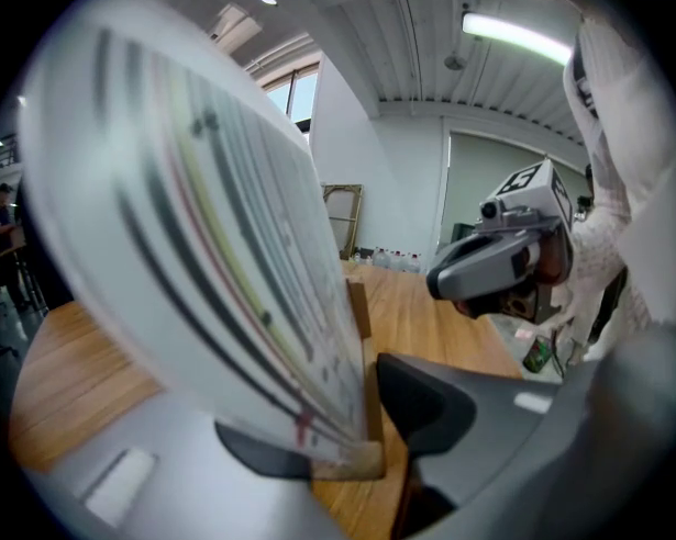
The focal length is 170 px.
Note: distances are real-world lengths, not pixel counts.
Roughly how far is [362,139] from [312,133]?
1.009m

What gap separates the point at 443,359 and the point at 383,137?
9.905 ft

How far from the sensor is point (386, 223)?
2.516 meters

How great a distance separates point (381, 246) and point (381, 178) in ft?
3.570

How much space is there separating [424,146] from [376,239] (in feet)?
5.421

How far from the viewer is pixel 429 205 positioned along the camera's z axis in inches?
86.26

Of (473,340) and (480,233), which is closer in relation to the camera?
(480,233)

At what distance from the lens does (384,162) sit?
228.1cm

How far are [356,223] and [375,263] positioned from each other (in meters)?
0.725

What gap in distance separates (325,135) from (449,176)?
218.4 centimetres

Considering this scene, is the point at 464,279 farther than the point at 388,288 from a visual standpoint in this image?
No

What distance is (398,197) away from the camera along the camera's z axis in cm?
233.9

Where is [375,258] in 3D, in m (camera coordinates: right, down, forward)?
(0.604, -0.188, 2.634)

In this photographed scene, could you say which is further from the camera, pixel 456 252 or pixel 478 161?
pixel 478 161

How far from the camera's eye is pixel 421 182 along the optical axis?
215.0 centimetres

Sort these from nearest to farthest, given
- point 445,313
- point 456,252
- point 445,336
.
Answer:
point 456,252 < point 445,336 < point 445,313

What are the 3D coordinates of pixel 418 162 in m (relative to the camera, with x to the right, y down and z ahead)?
(1.187, -1.609, 2.084)

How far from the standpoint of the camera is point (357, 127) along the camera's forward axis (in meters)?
2.261

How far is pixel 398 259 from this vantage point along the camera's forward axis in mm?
2476

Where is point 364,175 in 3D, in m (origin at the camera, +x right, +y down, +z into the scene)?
(0.420, -1.537, 2.450)

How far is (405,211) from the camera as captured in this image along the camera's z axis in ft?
7.727

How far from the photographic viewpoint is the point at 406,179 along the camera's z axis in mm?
2222

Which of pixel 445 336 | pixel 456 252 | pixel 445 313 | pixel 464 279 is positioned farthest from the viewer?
pixel 445 313
